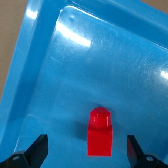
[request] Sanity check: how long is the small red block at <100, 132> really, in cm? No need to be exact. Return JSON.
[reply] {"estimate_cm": 6}
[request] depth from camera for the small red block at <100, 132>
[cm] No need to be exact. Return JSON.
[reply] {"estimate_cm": 17}
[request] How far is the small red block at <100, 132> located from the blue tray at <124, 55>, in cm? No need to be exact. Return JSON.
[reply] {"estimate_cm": 10}
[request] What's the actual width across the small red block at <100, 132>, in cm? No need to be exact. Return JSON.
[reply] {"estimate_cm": 3}
